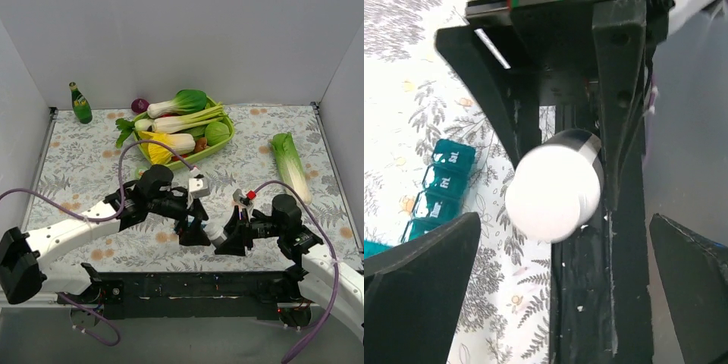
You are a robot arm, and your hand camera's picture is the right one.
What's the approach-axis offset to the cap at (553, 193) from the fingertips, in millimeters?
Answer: 5 mm
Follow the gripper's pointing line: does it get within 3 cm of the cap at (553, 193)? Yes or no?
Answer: yes
